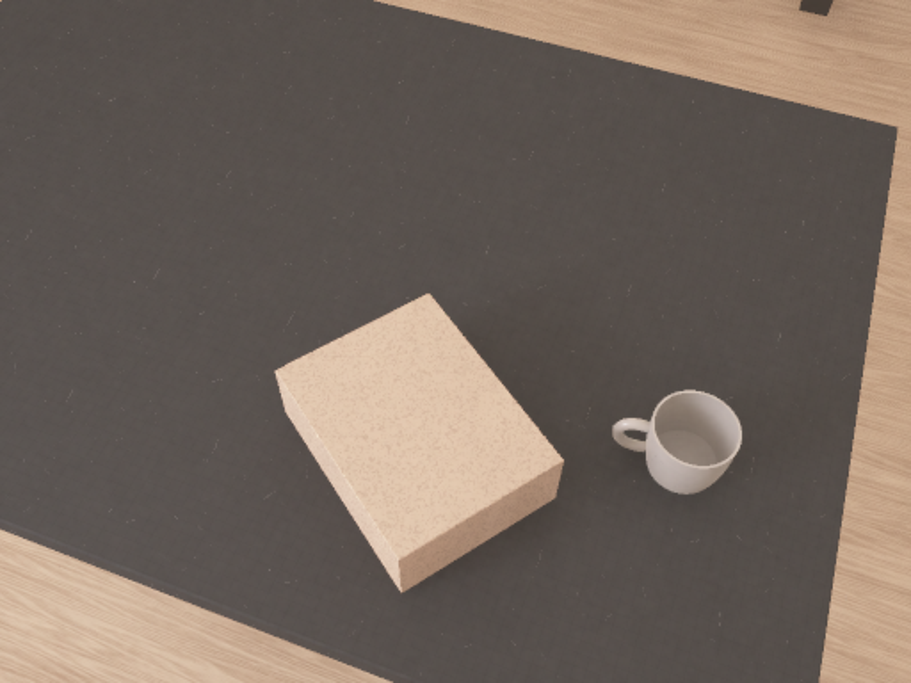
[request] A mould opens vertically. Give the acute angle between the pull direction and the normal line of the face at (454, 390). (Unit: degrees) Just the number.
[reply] 0
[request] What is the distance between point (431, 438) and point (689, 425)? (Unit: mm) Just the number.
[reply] 249
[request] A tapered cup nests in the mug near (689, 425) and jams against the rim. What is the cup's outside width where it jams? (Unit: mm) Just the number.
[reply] 72
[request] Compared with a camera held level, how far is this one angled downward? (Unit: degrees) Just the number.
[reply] 55
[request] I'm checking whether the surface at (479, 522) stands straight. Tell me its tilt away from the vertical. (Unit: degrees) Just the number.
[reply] 1
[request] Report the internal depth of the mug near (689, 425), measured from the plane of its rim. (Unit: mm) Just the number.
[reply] 57
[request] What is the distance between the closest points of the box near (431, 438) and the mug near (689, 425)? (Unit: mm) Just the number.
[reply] 68
